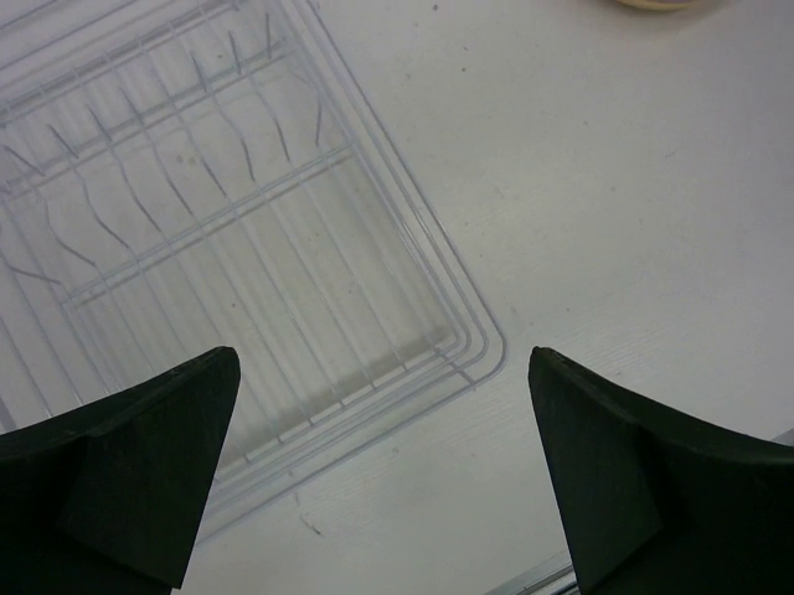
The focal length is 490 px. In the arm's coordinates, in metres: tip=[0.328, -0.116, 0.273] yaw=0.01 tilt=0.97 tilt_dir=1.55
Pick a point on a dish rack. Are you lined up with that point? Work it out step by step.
Dish rack: pixel (207, 189)
Spot straight below the gripper: (381, 349)
Error right in the picture ≈ -0.151 m
Error up in the picture ≈ 0.141 m
Picture right, in the arm's axes = (cos(yaw), sin(yaw)) = (cos(0.01), sin(0.01)) = (1.000, 0.010)
Picture up, in the arm's axes = (-sin(yaw), cos(yaw)) = (-0.010, 1.000)
Move = error right × picture right + error up × picture up = -0.151 × (1.000, 0.010) + 0.141 × (-0.010, 1.000) = (-0.152, 0.139) m
Target = tip + move = (0.328, -0.116) + (-0.152, 0.139) = (0.176, 0.023) m
Length of the move = √((-0.152)² + 0.139²) = 0.206 m
Lined up (within 0.02 m)? 0.206 ≥ 0.02, so no
